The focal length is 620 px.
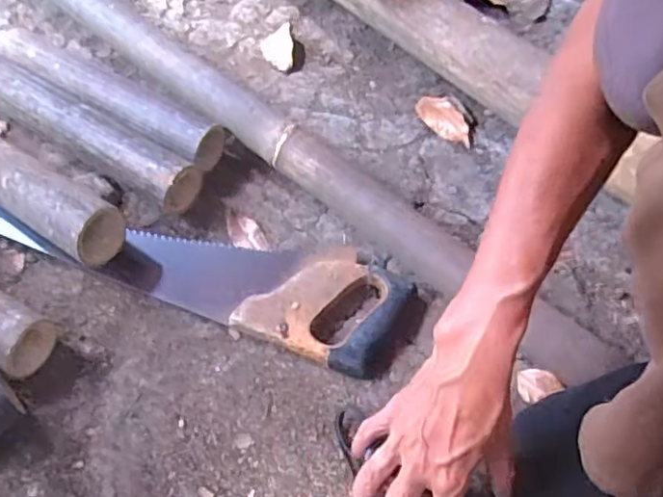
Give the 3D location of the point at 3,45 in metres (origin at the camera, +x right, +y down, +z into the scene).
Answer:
(-0.398, -0.246, 0.739)

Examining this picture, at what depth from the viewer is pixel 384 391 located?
1.873ft

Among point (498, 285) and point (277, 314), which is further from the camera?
point (277, 314)

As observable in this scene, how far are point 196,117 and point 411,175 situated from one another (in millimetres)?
249

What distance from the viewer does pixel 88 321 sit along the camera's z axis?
1.966ft

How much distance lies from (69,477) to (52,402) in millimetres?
70

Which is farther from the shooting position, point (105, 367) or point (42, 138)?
point (42, 138)

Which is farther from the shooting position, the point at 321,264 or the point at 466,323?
the point at 321,264

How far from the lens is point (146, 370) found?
0.568 metres

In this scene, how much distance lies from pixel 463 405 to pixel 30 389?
14.93 inches

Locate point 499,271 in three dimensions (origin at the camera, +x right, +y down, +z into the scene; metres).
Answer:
(0.110, 0.015, 0.413)

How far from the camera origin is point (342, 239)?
656 millimetres

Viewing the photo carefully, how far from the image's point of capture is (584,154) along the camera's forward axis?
39.1 cm

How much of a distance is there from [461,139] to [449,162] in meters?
0.034

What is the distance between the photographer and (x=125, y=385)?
55.5 cm

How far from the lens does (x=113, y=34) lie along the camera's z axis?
0.741 m

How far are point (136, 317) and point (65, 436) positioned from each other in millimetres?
127

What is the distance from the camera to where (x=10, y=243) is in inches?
25.17

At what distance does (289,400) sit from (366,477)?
0.129 m

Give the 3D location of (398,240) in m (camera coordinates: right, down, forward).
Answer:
(0.065, -0.008, 0.609)

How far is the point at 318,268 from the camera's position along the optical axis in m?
0.612

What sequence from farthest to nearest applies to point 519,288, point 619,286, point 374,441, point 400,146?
point 400,146 > point 619,286 > point 374,441 > point 519,288

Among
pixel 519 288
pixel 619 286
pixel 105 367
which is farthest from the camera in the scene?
pixel 619 286
